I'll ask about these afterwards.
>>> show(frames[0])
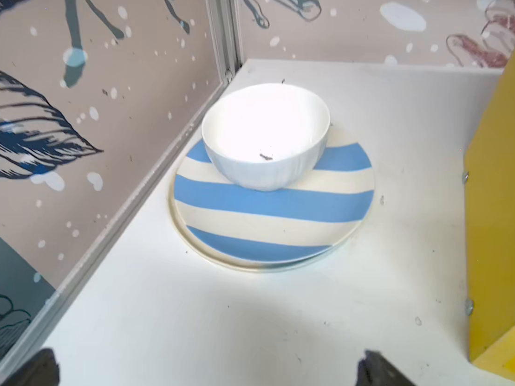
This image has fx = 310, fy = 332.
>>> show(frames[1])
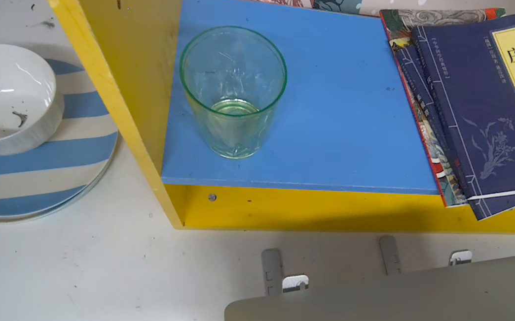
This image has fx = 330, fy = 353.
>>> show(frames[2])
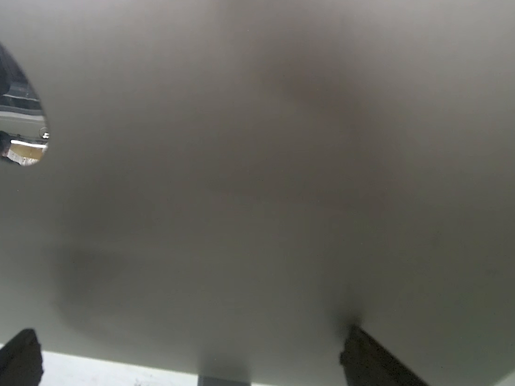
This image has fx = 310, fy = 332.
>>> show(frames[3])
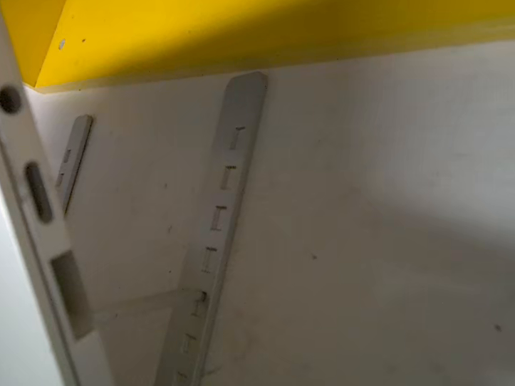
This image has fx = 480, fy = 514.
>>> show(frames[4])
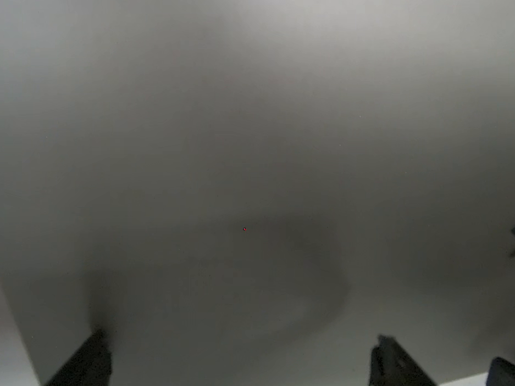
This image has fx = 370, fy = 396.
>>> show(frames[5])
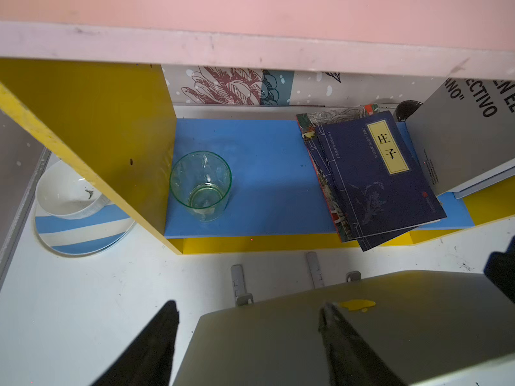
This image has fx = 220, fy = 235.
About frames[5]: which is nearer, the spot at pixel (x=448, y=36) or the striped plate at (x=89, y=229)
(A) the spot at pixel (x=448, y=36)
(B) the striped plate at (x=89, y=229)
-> A
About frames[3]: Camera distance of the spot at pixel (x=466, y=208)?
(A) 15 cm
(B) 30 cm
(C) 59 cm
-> A
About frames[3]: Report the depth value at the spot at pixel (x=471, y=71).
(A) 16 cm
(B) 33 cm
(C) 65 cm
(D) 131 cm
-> A
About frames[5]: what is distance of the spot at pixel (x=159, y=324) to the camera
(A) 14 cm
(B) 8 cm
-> B
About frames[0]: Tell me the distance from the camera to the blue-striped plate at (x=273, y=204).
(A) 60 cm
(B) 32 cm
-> B
